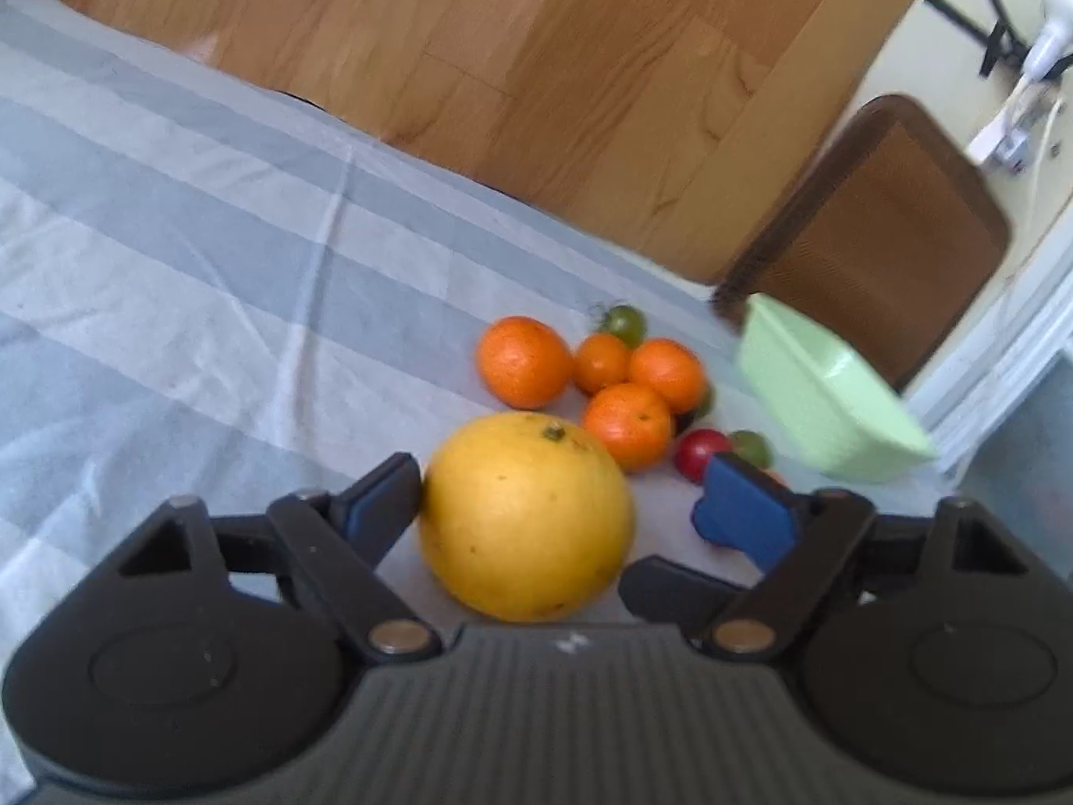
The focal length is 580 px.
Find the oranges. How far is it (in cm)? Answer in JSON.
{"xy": [628, 423], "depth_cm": 24.0}
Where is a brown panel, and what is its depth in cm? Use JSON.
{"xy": [893, 235], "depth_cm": 56.9}
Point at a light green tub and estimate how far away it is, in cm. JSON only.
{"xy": [831, 407], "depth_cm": 36.1}
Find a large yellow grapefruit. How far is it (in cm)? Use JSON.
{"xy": [527, 517], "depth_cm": 13.2}
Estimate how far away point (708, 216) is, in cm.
54.9
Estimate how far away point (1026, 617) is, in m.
0.049
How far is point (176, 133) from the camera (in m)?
0.250
